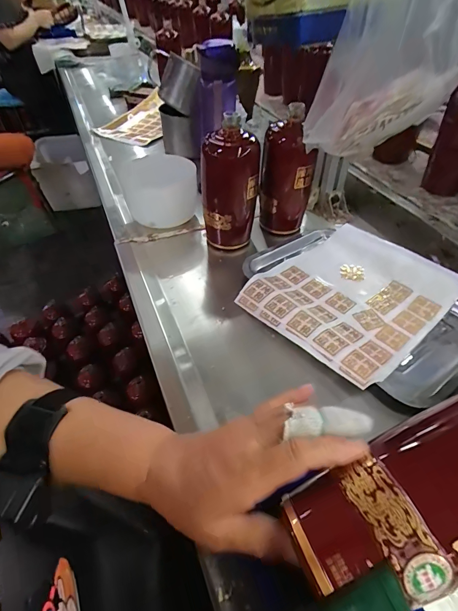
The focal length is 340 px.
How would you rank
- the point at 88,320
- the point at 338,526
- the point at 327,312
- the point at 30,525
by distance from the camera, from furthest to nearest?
the point at 88,320, the point at 327,312, the point at 30,525, the point at 338,526

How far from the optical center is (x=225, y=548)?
0.22 metres

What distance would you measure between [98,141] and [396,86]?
2.377ft

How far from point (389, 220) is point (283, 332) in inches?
13.15

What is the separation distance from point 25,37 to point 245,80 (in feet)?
4.33

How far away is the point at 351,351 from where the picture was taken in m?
0.39

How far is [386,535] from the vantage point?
0.18m

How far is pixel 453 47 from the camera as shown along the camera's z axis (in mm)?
383

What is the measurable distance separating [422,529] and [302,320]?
0.852 feet

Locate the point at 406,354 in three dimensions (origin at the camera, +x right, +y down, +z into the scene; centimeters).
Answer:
(21.4, 5.9, 40.7)

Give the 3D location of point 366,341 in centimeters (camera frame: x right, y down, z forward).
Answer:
(17.0, 4.5, 41.5)

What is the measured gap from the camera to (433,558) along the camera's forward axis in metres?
0.18

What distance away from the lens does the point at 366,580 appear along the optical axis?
175 millimetres

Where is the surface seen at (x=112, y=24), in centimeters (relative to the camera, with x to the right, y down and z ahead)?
(-55.1, -133.2, 159.6)

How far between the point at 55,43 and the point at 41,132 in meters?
0.78

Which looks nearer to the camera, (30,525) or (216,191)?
(30,525)

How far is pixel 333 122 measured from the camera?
43.9 centimetres

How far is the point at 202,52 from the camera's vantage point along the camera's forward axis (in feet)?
1.92

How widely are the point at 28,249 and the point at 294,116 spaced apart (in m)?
1.29

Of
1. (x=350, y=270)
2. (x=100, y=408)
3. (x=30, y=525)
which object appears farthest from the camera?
(x=350, y=270)

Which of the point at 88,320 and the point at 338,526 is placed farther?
the point at 88,320

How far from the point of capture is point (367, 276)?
19.85 inches
